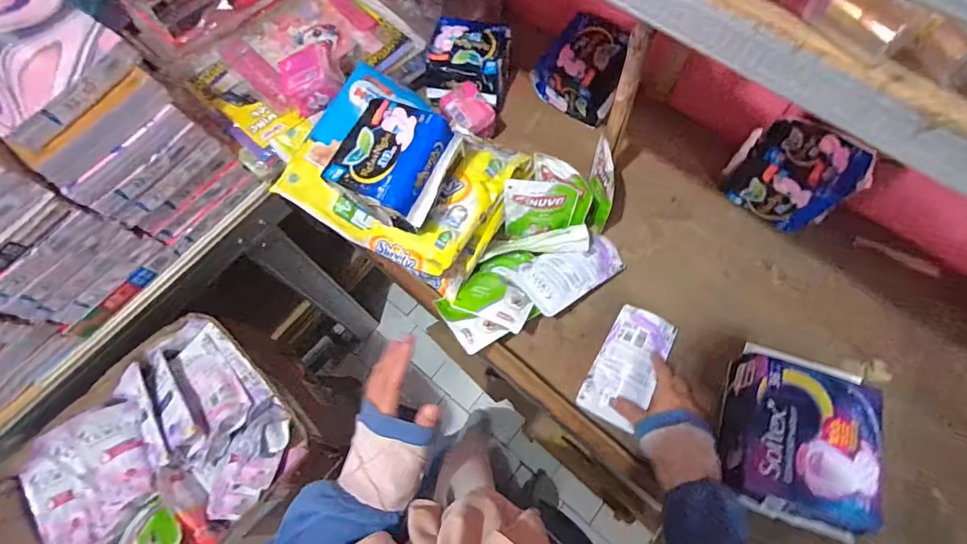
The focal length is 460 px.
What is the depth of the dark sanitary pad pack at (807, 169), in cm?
63.6
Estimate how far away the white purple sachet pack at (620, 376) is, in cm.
61.7
